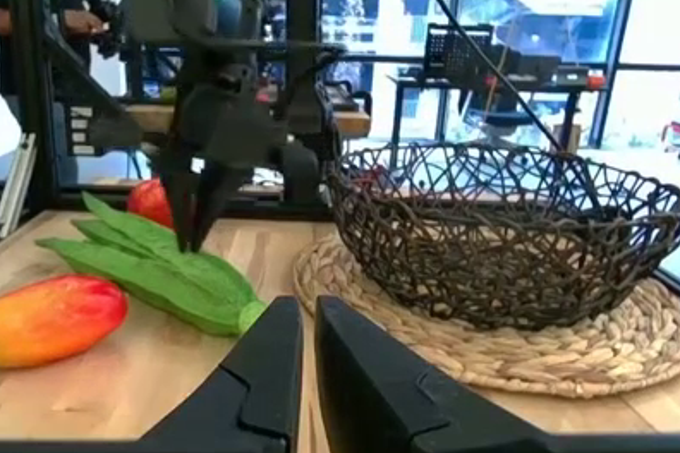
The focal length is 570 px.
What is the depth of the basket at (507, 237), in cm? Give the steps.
Real span ~ 25.6 cm
Opposite edges: (336, 221), (666, 254)
Span in pixels = sqrt((666 - 336)**2 + (254 - 221)**2) = 332 px
Distance from the camera = focal length * real span / span in pixels = 570 * 25.6 / 332 = 44.0 cm
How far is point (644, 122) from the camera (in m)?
4.007
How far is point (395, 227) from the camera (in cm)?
45.4
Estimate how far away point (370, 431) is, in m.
0.073
